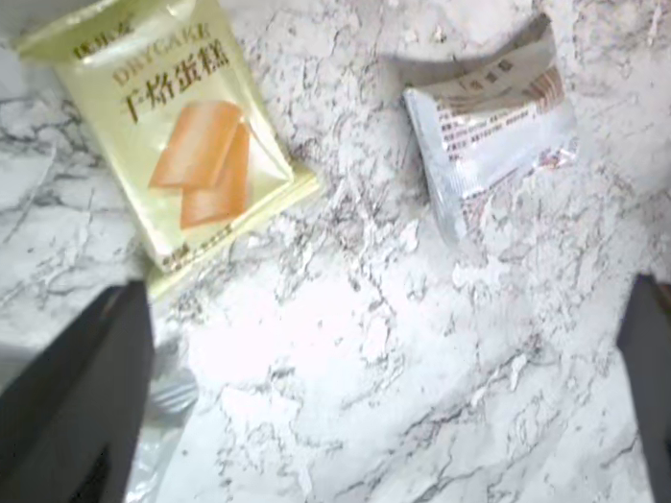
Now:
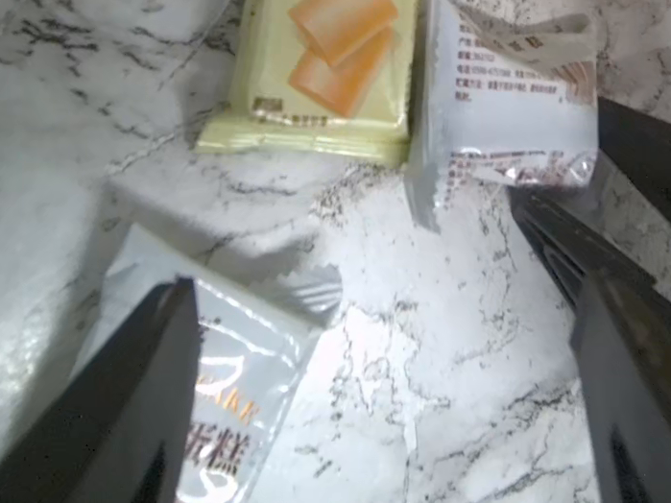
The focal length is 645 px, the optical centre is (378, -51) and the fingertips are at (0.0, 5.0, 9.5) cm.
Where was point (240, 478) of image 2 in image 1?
out of view
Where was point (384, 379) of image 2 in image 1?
[270, 440]
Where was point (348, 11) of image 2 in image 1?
[200, 142]
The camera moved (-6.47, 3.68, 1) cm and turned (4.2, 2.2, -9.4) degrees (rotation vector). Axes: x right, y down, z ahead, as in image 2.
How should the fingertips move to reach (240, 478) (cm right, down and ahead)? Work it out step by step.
In image 1: out of view, so can't triangulate
Depth ≈ 14.0 cm
Right of the camera ≈ -3.0 cm
Down from the camera ≈ 10.8 cm
From the fingertips = (right, down, depth) − fingertips = (-3.0, 10.8, 14.0) − (0.0, 5.0, 9.5) = (-3.0, 5.8, 4.5) cm
Is that point where the fingertips would close? no
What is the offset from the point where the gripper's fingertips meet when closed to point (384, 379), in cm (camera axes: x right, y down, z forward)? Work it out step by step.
In image 1: (270, 440)
Lens distortion: small
Corrected for the turn = (270, 440) rotated by (-4.2, -2.2, 9.4) degrees = (148, 496)
Disparity in x = 148 − 384 = -236 px
Pixels from centre = 148 − 378 = -230 px
Depth = (focal length × move right − pixels from centre × move ahead) ÷ disparity = (645 × (-6.47) − (-230) × 1) ÷ (-236) = (-4173.15 − (-230)) ÷ (-236) = -3943.15 ÷ (-236) = 16.7 cm
Right of the camera ≈ 0.1 cm
Down from the camera ≈ 10.4 cm
From the fingertips = (right, down, depth) − fingertips = (0.1, 10.4, 16.7) − (0.0, 5.0, 9.5) = (0.1, 5.4, 7.2) cm
Is that point where the fingertips would close? no
